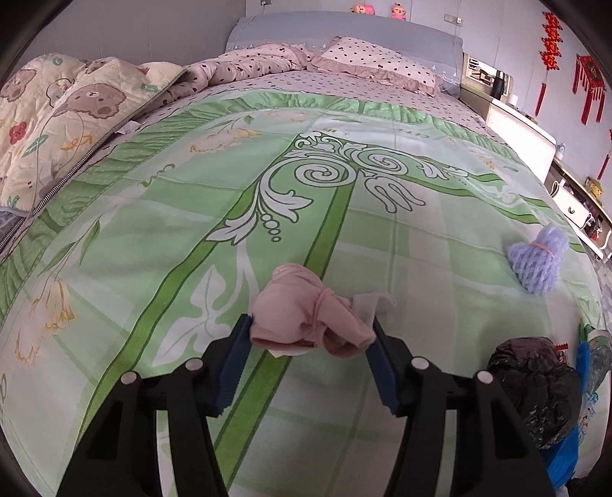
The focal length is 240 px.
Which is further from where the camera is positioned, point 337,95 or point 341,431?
point 337,95

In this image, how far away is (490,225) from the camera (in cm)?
20.2

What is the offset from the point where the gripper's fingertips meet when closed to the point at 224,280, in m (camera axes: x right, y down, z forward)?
(-0.054, -0.022, 0.021)

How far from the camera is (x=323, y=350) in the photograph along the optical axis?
12.4 cm

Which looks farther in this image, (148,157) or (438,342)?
(148,157)

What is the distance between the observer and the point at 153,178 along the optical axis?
0.239 m

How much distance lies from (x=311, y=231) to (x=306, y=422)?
0.450 ft

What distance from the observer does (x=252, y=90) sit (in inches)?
22.76

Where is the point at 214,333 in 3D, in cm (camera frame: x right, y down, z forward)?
(-5.4, 4.3, 12.6)

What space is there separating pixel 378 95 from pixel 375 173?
771 mm

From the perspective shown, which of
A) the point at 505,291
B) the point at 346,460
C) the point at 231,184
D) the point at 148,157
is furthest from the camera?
the point at 148,157

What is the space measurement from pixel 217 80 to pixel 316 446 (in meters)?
1.183

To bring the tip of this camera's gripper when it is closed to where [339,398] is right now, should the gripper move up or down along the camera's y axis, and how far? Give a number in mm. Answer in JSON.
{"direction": "down", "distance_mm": 37}

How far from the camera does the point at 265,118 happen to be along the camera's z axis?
388mm

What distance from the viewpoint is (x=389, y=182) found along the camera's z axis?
242 millimetres

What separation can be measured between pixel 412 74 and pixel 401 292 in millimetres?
1455

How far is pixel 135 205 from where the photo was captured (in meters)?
0.203

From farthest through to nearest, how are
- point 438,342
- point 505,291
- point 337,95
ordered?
1. point 337,95
2. point 505,291
3. point 438,342

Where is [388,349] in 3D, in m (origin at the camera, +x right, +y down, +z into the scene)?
(0.032, 0.035, 0.084)

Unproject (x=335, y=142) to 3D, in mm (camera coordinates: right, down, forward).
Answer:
(43, -173, 311)

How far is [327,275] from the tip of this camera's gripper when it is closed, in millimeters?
40

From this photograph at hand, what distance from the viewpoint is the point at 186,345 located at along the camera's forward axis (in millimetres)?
119

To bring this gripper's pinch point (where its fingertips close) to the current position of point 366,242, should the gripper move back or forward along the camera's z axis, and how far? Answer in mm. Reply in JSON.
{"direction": "forward", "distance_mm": 48}

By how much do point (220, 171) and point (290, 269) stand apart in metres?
0.192

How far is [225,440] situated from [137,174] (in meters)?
0.331

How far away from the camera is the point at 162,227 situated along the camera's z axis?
0.599 feet

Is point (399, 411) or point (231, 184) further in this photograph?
point (231, 184)
